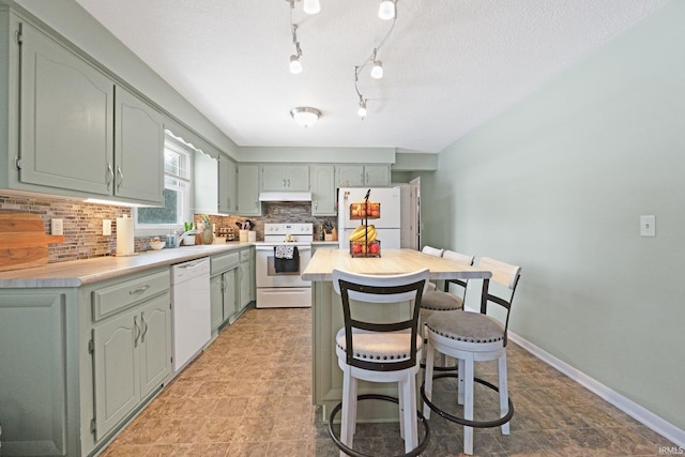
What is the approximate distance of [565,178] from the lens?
2111 mm

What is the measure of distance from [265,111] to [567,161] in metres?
2.72

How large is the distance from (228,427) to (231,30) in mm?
2336

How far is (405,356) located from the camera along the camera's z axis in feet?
3.73

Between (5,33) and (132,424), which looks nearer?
(5,33)

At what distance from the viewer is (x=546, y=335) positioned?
225cm

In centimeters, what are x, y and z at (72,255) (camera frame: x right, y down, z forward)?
(-178, 18, 181)

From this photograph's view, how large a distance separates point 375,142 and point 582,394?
11.0 ft

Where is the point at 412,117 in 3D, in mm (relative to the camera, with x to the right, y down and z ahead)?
(766, -1216, 2986)

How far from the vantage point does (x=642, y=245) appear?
1594 millimetres

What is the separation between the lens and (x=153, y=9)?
151 centimetres

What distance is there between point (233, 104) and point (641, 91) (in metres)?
3.03

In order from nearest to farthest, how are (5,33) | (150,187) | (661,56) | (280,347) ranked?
(5,33) → (661,56) → (150,187) → (280,347)

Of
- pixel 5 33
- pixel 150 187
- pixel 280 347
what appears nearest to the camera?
pixel 5 33

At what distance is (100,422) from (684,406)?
2933mm

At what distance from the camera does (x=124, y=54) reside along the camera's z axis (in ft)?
5.91

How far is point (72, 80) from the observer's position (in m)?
1.46

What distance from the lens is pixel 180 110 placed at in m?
2.51

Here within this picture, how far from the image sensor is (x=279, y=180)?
423cm

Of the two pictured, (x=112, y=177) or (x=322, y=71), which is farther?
(x=322, y=71)

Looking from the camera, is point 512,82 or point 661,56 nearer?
point 661,56

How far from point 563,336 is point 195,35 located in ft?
10.9

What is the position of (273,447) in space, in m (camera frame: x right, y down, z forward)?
(-0.35, 1.12, 1.40)
